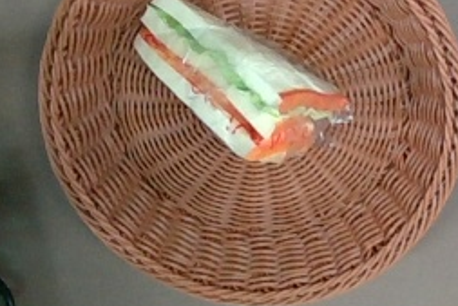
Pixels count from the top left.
Which would need the larger protective sleeve, the sandwich or the basket @ column 227, row 229? the basket
Scanned at equal distance, which of the basket @ column 227, row 229 or the sandwich would fill fewer pixels of a time-of-flight sensor's image? the sandwich
